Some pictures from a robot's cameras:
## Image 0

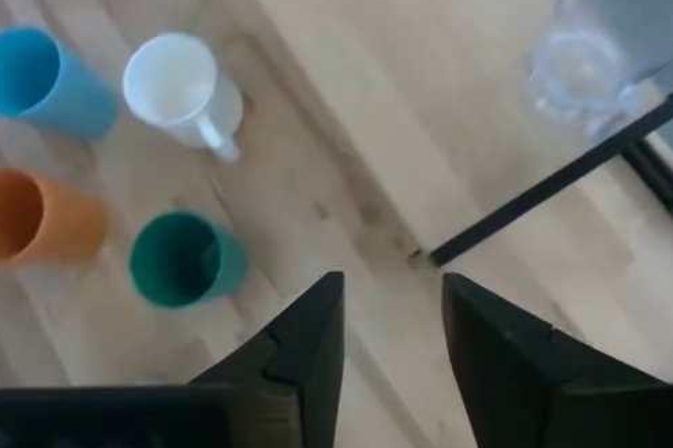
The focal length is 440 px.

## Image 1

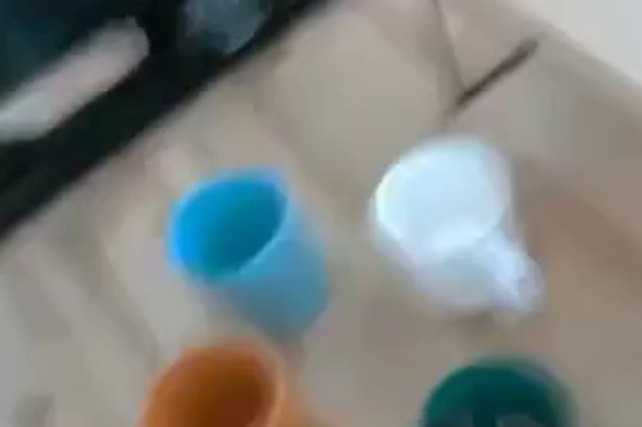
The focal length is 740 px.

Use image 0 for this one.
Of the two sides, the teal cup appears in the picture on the left.
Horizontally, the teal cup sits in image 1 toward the right.
